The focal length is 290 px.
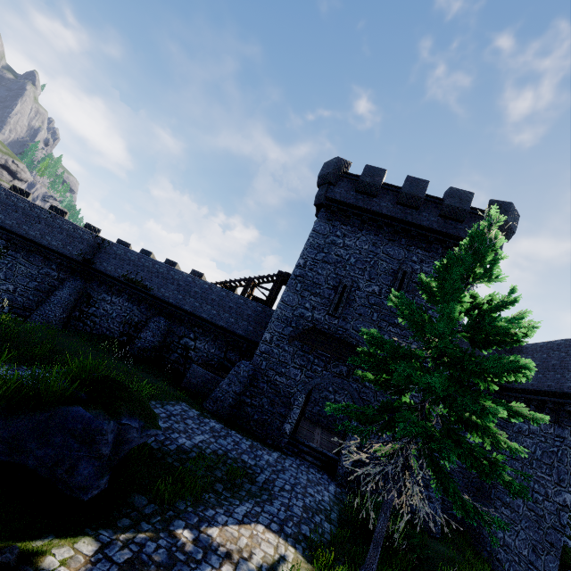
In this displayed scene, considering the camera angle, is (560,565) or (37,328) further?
(37,328)

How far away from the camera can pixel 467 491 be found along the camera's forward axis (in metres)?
15.6

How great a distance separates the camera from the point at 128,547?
5.06 m

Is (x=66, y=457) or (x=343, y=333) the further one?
(x=343, y=333)

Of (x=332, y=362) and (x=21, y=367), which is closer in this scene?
(x=21, y=367)

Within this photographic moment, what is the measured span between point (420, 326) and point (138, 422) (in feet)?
25.8

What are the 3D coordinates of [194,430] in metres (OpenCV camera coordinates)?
(-3.66, 5.85, 11.52)

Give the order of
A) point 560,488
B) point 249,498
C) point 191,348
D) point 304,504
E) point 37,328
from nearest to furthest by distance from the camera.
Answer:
point 249,498 → point 304,504 → point 560,488 → point 37,328 → point 191,348

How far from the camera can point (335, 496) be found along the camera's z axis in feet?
38.8

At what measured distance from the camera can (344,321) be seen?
1620 cm

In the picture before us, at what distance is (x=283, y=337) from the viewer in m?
16.4

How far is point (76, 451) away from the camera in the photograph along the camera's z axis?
548 centimetres

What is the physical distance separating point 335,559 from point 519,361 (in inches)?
267

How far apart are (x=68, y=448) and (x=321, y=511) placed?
8.19 metres

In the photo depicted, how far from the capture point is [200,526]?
6.40 m

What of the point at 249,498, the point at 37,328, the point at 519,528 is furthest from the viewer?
the point at 37,328

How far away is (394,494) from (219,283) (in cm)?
1800

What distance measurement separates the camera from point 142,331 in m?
20.6

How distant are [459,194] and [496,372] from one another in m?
13.3

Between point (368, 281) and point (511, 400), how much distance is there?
9869 millimetres

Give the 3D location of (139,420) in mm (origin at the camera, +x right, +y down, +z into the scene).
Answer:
(-3607, 3342, 7059)

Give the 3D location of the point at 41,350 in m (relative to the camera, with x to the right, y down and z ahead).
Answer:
(-10.50, 2.78, 12.29)

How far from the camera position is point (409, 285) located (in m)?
16.3
